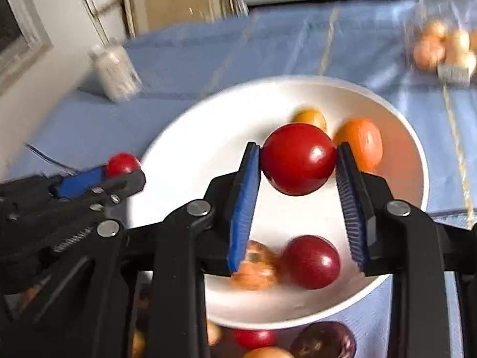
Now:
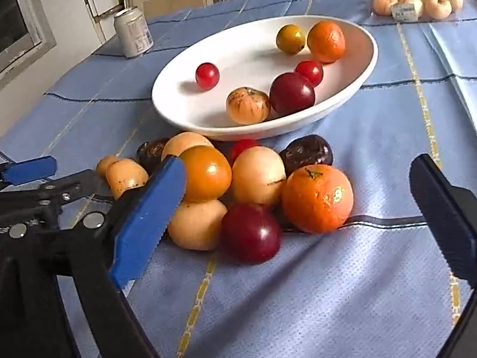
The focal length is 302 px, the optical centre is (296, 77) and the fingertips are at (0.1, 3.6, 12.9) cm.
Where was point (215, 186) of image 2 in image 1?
out of view
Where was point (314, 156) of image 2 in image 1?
out of view
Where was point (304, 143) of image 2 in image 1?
[323, 337]
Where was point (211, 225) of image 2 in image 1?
out of view
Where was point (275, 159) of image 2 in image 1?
out of view
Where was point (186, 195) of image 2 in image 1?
out of view
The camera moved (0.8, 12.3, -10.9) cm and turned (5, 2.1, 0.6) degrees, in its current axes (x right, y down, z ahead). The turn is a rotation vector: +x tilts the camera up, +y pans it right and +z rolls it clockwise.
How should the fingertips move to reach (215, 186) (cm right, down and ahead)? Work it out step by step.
Same point in image 1: out of view, so can't triangulate
Estimated depth ≈ 17.7 cm
Right of the camera ≈ -5.1 cm
Down from the camera ≈ 6.9 cm
Offset = (right, down, depth) − fingertips = (-5.1, 6.9, 17.7) − (0.1, 3.6, 12.9) = (-5.2, 3.3, 4.8) cm
Between the fingers? no
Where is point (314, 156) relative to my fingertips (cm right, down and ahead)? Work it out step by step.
Same point in image 1: out of view, so can't triangulate
Estimated depth ≈ 21.7 cm
Right of the camera ≈ 1.4 cm
Down from the camera ≈ 5.8 cm
Offset = (right, down, depth) − fingertips = (1.4, 5.8, 21.7) − (0.1, 3.6, 12.9) = (1.3, 2.2, 8.8) cm
Between the fingers? no
